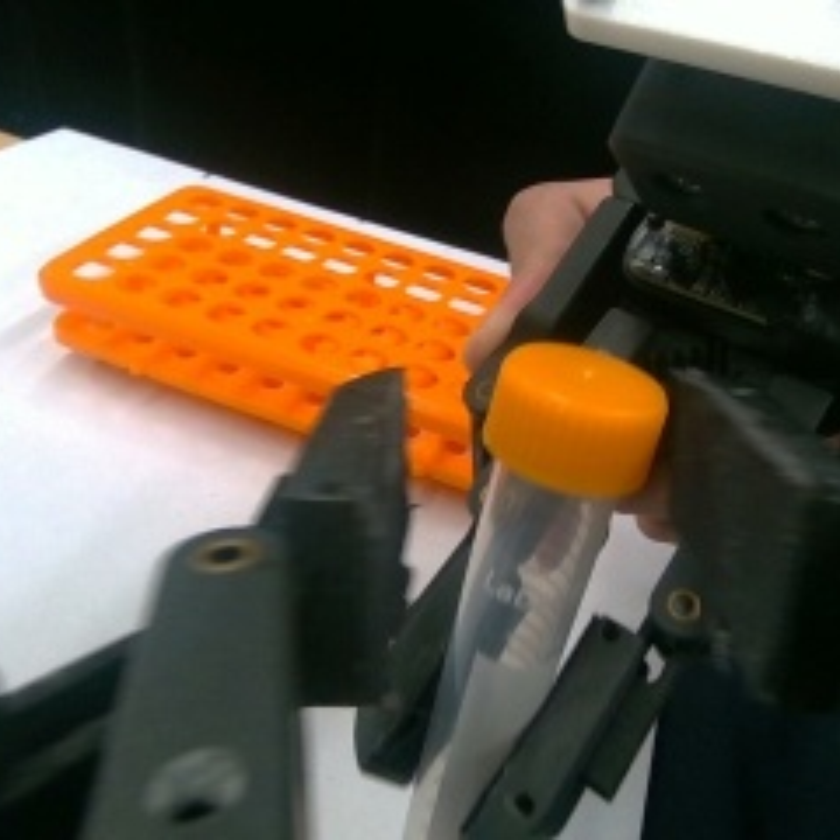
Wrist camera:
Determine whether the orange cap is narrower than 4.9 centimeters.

Yes.

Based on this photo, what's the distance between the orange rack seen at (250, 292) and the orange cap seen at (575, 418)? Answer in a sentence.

The direct distance between the orange rack and the orange cap works out to 28.9 centimeters.

